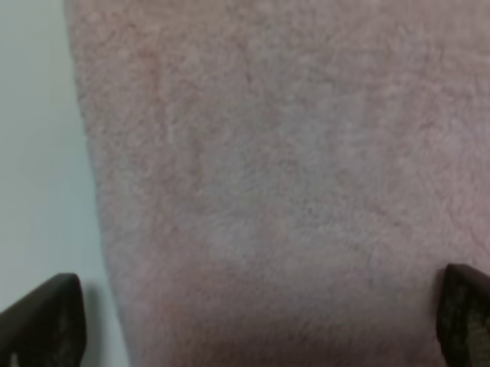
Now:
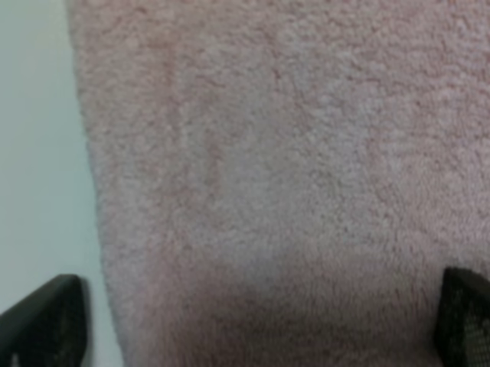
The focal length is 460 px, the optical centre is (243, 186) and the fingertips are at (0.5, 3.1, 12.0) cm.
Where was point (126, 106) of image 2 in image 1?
[120, 108]
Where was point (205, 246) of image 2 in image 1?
[190, 228]
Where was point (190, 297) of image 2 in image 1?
[178, 271]
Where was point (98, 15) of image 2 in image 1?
[95, 30]
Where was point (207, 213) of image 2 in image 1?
[192, 199]
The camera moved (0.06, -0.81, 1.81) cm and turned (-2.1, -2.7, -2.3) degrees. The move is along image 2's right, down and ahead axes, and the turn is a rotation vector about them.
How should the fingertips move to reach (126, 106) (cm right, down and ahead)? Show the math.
Same point in image 1: (120, 108)
Lens distortion: small
With the camera's turn undone = (120, 108) rotated by (2.1, 2.7, 2.3) degrees = (146, 87)
Shift in x = 146 − 126 = 20 px
Pixels from centre = 146 − 243 = -97 px
Depth = (focal length × move right − pixels from centre × move ahead) / shift = (460 × 0.06 − (-97) × 1.81) / 20 = (27.6 − (-175.57)) / 20 = 203.17 / 20 = 10.2 cm
Right of the camera = (x − centre x) × depth / focal length = (126 − 243) × 10.2 / 460 = -2.6 cm
Down from the camera = (y − centre y) × depth / focal length = (106 − 186) × 10.2 / 460 = -1.8 cm
From the fingertips = (right, down, depth) − fingertips = (-2.6, -1.8, 10.2) − (0.5, 3.1, 12.0) = (-3.1, -4.9, -1.8) cm
Between the fingers? no
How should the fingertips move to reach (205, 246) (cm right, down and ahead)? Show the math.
Same point in image 1: (190, 228)
Lens distortion: small
With the camera's turn undone = (190, 228) rotated by (2.1, 2.7, 2.3) degrees = (211, 209)
Shift in y = 209 − 246 = -37 px
Pixels from centre = 209 − 186 = 23 px
Depth = (focal length × move down − pixels from centre × move ahead) / shift = (460 × (-0.81) − 23 × 1.81) / (-37) = (-372.6 − 41.63) / (-37) = -414.23 / (-37) = 11.2 cm
Right of the camera = (x − centre x) × depth / focal length = (205 − 243) × 11.2 / 460 = -0.9 cm
Down from the camera = (y − centre y) × depth / focal length = (246 − 186) × 11.2 / 460 = 1.5 cm
From the fingertips = (right, down, depth) − fingertips = (-0.9, 1.5, 11.2) − (0.5, 3.1, 12.0) = (-1.4, -1.6, -0.8) cm
Between the fingers? maybe
